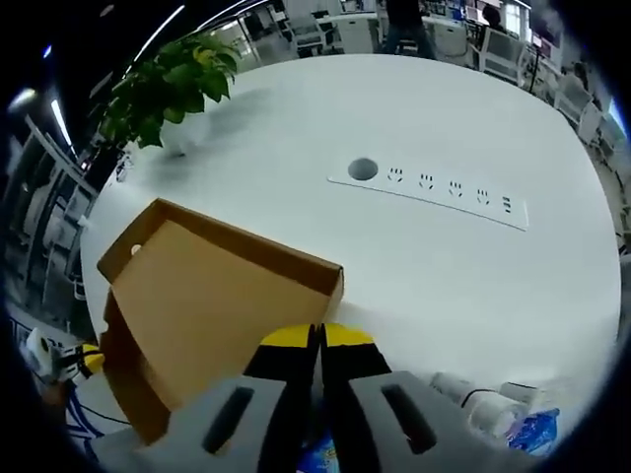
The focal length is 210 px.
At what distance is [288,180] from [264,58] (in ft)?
15.75

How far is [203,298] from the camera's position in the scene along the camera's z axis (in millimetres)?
174

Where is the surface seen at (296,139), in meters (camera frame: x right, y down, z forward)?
(-0.035, -0.163, 0.336)

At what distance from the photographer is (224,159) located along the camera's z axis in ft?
1.22

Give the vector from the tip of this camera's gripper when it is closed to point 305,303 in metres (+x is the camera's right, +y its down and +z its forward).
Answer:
(-0.020, 0.001, 0.033)

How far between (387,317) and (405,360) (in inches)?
1.90

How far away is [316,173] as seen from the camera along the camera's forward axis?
28.6cm

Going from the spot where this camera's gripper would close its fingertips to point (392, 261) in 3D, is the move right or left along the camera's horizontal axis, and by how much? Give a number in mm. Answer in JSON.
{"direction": "right", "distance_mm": 69}

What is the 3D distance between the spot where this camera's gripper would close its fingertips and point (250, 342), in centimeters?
7.3

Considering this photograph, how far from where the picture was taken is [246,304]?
16.5 centimetres

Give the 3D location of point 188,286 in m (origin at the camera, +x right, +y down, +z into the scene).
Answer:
(-0.134, 0.057, 0.184)

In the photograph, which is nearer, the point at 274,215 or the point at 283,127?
the point at 274,215

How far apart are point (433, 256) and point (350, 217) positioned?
4.16 inches

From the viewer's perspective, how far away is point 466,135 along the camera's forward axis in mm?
254

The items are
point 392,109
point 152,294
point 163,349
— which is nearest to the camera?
point 163,349

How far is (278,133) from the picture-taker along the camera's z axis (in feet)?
1.18

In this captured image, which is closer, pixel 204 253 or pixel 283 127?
pixel 204 253

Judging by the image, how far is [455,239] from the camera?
19.5cm

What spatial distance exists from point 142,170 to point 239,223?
0.64m

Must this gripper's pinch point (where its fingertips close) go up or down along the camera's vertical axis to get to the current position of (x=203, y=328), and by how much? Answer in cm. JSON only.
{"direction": "down", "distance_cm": 3.2}

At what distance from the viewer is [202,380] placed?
12.0 centimetres

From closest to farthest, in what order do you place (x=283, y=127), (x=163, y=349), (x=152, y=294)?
(x=163, y=349), (x=152, y=294), (x=283, y=127)

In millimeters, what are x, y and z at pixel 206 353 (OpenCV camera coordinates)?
(-94, 104, 138)

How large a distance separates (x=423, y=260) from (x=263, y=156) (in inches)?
11.72

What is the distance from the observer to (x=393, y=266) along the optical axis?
0.20 meters

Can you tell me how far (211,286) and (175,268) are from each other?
0.07m
